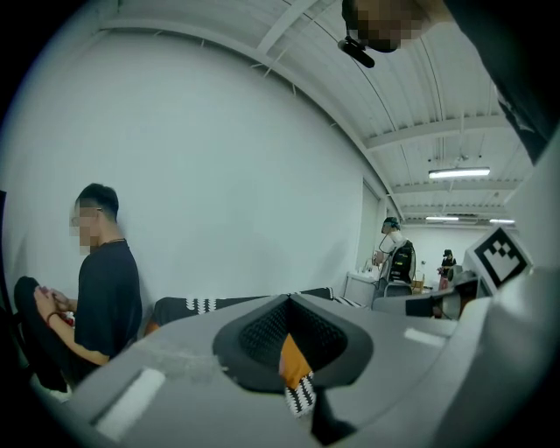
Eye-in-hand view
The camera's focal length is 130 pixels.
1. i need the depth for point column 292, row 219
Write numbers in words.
One hundred six centimetres.
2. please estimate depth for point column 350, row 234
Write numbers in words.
One hundred sixty centimetres.
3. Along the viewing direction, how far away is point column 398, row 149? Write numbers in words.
One hundred fifty-seven centimetres.
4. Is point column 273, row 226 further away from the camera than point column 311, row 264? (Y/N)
N.
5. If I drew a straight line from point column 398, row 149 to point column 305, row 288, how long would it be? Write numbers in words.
Two hundred forty-eight centimetres.
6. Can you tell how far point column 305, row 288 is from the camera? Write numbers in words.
One hundred sixteen centimetres.
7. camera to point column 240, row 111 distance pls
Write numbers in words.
Seventy-seven centimetres.
